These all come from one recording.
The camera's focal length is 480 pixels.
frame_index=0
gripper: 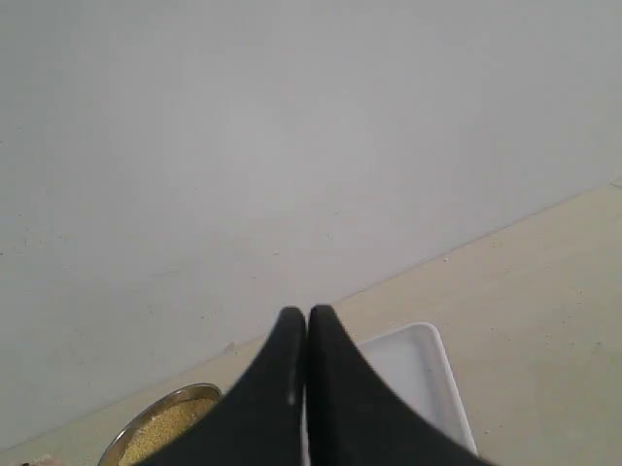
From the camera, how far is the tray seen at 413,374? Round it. Roughly 48 cm
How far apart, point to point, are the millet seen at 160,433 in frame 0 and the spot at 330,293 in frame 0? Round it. Roughly 29 cm
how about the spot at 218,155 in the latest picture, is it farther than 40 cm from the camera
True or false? True
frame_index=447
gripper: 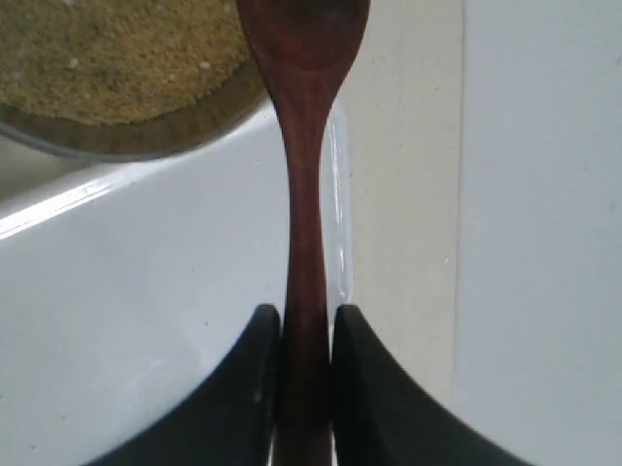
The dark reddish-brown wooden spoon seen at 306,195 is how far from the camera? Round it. Roughly 11 cm
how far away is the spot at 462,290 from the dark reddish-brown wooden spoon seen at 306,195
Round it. Roughly 45 cm
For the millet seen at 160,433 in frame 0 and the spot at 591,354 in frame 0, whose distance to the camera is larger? The millet seen at 160,433 in frame 0
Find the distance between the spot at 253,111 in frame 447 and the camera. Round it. Roughly 17 cm
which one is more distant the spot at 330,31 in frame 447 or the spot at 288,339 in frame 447 The spot at 330,31 in frame 447
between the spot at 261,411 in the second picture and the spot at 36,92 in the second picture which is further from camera The spot at 36,92 in the second picture
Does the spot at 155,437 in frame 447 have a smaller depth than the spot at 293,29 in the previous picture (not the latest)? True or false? True
